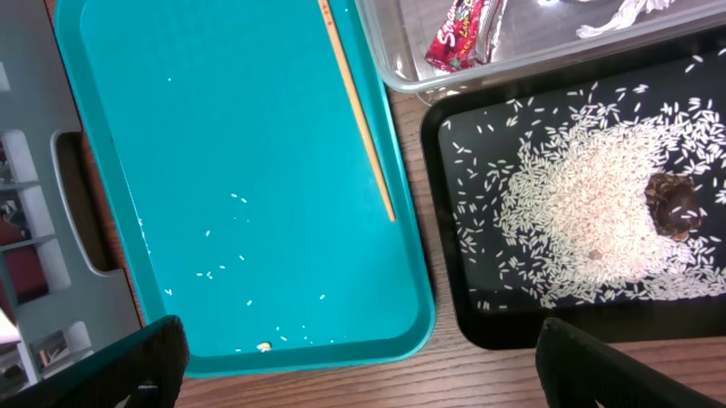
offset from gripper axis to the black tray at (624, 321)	right 19.3 cm; down 11.9 cm
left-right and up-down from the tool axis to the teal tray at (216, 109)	left 13.5 cm; up 0.9 cm
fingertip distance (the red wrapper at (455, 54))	22.9 cm
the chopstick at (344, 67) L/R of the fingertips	left
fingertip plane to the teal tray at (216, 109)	27.2 cm
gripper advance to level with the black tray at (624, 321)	13.7 cm
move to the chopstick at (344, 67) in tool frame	left 1.4 cm; up 4.7 cm; forward 24.6 cm
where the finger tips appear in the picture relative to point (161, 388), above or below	above
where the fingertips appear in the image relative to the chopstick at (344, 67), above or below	below
